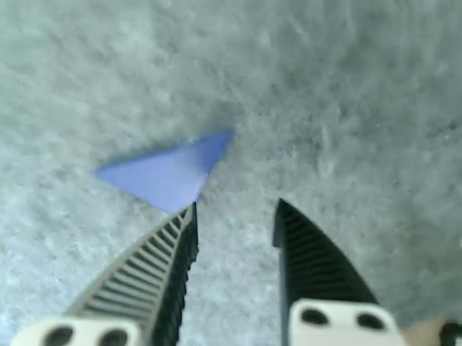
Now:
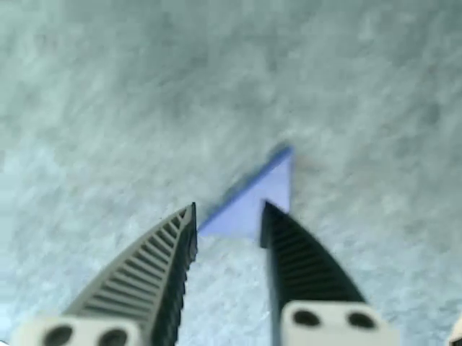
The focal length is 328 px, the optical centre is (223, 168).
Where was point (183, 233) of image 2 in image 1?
on the gripper
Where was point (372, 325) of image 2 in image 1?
on the gripper
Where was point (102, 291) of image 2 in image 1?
on the gripper
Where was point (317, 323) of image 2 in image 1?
on the gripper
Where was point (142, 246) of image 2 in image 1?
on the gripper
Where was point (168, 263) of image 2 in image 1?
on the gripper
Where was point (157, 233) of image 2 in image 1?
on the gripper
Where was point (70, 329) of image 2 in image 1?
on the gripper
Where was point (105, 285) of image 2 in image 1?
on the gripper
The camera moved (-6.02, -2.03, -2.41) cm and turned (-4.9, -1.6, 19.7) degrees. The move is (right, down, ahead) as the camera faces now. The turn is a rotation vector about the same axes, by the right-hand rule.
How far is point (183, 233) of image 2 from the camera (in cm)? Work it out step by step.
In image 1: it moves with the camera, so can't triangulate
Depth ≈ 10.9 cm
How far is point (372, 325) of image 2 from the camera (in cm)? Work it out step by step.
In image 1: it moves with the camera, so can't triangulate
Depth ≈ 7.3 cm
